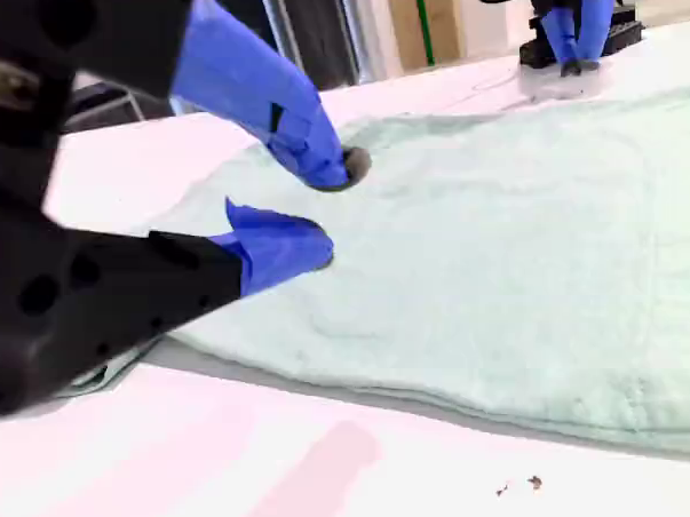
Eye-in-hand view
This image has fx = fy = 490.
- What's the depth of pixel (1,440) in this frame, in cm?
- 17.1 cm
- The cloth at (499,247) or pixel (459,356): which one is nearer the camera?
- pixel (459,356)
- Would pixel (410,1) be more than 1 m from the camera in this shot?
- yes
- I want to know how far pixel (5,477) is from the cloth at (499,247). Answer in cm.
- 17.7 cm
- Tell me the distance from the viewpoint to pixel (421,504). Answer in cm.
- 10.7 cm
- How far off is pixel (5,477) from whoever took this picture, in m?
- 0.154 m
